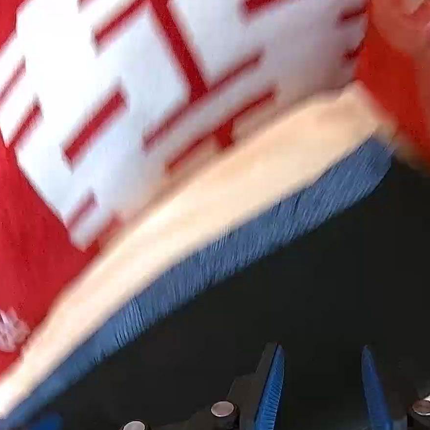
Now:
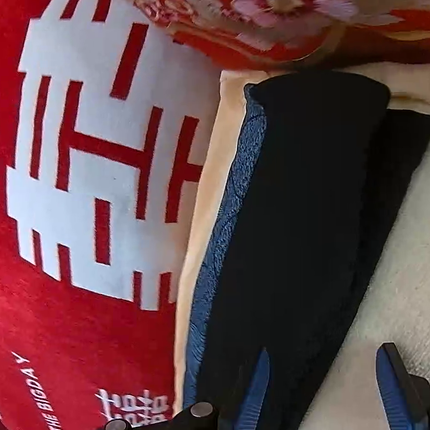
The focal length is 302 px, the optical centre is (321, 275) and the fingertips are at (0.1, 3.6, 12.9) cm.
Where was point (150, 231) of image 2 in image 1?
[141, 165]
